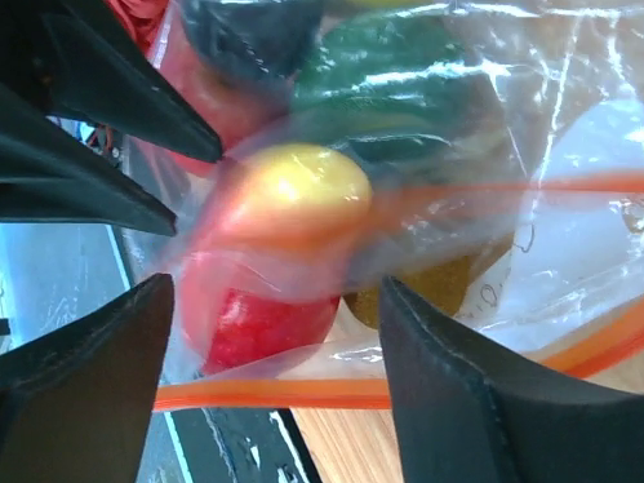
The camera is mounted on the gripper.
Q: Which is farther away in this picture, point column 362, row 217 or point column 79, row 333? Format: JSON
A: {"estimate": "point column 362, row 217"}
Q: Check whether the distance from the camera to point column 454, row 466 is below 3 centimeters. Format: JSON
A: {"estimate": false}
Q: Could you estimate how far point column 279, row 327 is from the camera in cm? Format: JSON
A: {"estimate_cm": 18.4}
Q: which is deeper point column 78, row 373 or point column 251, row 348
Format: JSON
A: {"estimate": "point column 251, row 348"}
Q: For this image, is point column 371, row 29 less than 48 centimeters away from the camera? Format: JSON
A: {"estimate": true}
